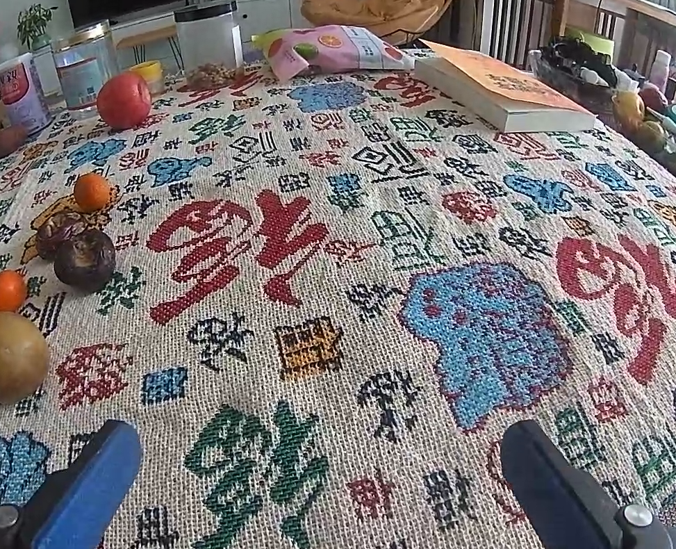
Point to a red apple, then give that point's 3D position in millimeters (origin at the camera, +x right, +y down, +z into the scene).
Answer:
(124, 101), at (-232, -196, 403)

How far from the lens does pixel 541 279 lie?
0.240 meters

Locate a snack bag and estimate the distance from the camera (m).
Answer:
[340,48], 0.507 m

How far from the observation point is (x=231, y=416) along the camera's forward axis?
0.181 metres

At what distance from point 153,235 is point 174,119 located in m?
0.224

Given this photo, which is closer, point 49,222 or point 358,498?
point 358,498

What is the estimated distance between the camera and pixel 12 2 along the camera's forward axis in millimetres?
1813

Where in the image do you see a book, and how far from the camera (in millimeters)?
[510,94], 396 millimeters

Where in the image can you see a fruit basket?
(673,128)

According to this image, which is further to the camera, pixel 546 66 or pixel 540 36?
pixel 540 36

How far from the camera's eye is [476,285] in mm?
238

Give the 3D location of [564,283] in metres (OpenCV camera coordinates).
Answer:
(0.140, 0.004, 0.238)

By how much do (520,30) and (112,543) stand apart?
230.9 centimetres

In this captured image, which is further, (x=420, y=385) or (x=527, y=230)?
(x=527, y=230)

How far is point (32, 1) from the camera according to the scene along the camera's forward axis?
6.156ft

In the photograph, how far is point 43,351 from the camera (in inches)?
7.13

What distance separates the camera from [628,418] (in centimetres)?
17.0

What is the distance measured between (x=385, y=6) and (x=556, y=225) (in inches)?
84.12

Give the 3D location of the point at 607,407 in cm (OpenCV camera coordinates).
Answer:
(13.6, 6.4, 17.5)

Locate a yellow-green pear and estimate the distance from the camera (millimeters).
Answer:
[7,356], 160 millimeters

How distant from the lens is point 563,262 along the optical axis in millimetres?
253

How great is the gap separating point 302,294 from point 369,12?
2.221 meters
